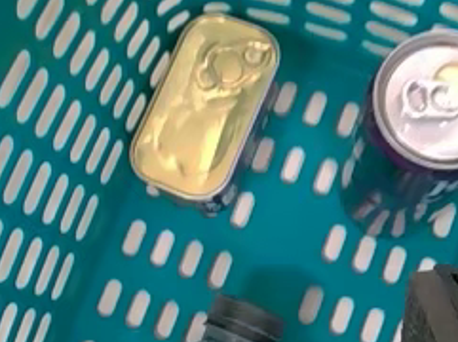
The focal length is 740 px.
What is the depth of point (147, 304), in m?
0.431
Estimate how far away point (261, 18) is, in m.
0.426
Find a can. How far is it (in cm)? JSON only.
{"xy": [441, 105], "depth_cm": 28.1}
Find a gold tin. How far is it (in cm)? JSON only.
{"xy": [206, 114], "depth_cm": 39.4}
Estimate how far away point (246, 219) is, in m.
0.433
